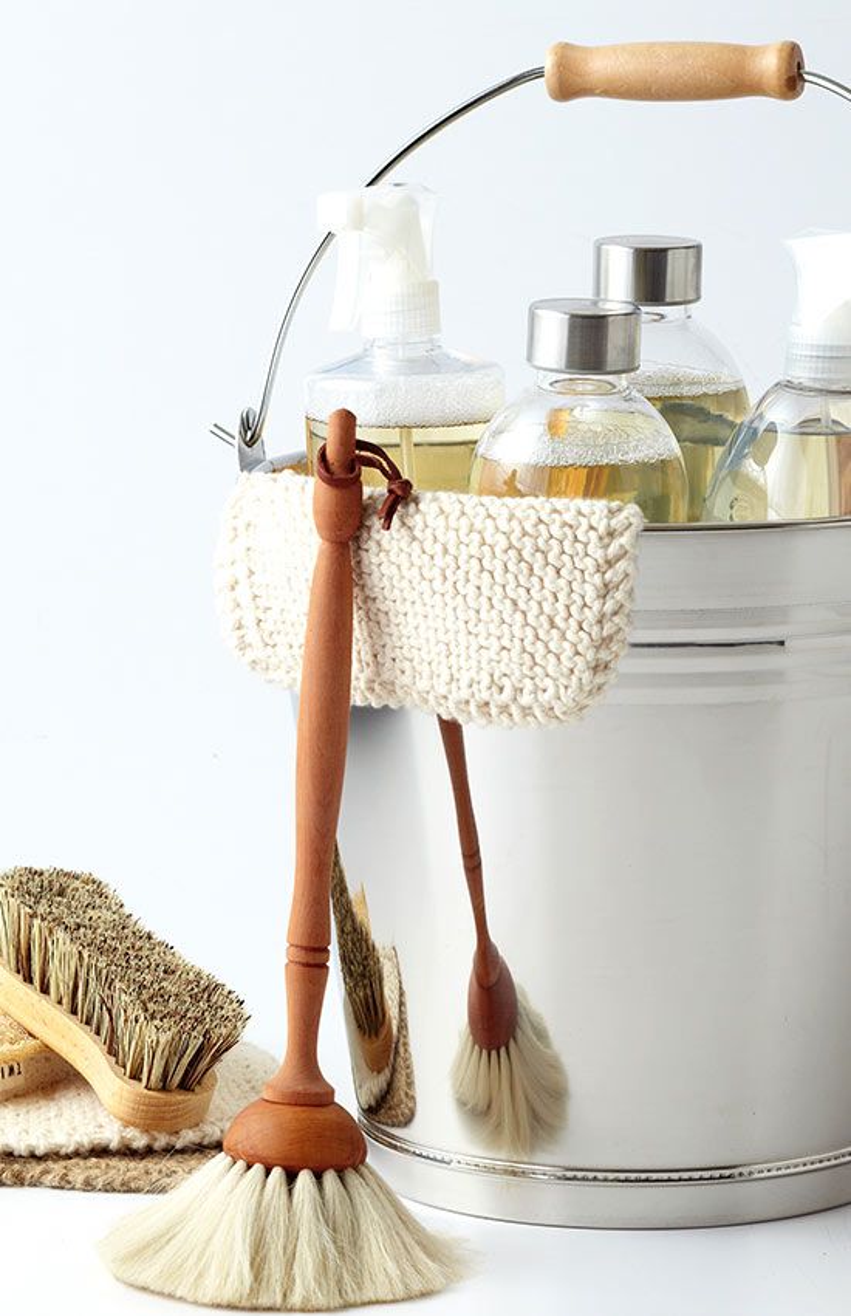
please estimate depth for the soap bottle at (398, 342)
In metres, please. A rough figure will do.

1.3 m

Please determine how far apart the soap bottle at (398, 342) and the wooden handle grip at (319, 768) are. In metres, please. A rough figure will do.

0.2 m

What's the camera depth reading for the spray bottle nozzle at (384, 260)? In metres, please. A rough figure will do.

1.2 m

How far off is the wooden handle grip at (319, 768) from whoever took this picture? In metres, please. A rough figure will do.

1.2 m

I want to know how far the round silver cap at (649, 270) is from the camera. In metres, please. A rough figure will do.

1.3 m

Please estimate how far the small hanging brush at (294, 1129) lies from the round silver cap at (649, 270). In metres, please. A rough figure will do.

0.4 m

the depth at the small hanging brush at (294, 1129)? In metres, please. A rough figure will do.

1.2 m

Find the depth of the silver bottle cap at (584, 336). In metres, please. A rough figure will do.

1.2 m

